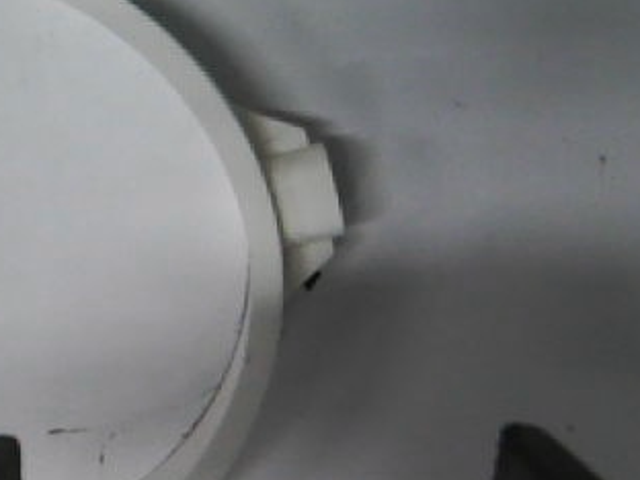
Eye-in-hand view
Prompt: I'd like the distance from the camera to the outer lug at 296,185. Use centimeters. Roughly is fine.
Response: The depth is 18 cm.

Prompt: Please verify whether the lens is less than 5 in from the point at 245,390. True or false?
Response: False

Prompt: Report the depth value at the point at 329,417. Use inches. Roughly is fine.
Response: 8 in from the camera.

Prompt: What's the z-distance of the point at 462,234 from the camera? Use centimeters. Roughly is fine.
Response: Somewhere near 20 cm.

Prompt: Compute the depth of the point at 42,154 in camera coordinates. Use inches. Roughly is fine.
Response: 8 in or so.

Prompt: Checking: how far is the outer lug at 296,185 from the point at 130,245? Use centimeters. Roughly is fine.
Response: Approximately 4 cm.

